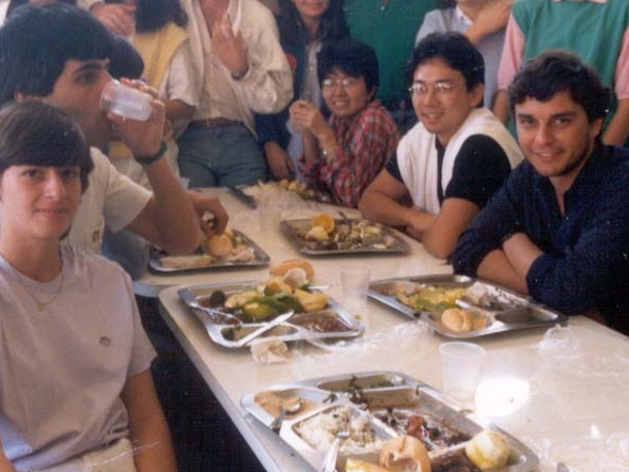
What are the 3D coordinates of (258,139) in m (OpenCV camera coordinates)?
(-0.23, -0.41, 3.70)

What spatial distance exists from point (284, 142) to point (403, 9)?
0.77m

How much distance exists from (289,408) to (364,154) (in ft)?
5.99

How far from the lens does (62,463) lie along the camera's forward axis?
4.87ft

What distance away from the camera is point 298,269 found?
6.76 feet

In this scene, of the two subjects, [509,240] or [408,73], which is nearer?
[509,240]

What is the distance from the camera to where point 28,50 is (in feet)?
5.90

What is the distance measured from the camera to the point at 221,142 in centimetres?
355

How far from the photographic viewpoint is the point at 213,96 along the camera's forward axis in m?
3.55

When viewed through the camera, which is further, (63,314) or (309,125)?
(309,125)

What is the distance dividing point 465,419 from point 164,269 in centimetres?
108

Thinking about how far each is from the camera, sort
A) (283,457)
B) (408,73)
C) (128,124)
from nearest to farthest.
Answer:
(283,457), (128,124), (408,73)

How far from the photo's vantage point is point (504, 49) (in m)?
3.51

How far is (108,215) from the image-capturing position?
2.12m

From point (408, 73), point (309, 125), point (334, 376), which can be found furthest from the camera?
point (309, 125)

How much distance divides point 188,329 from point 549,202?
948 millimetres

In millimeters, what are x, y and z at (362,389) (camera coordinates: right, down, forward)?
(82, 259, 1496)

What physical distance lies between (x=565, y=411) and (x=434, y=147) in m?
1.47

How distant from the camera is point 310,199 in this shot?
3114mm

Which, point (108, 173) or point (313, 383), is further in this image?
point (108, 173)

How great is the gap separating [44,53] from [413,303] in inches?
37.2

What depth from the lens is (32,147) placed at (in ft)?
4.90

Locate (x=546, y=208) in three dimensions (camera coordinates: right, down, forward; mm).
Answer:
(576, -68, 2163)
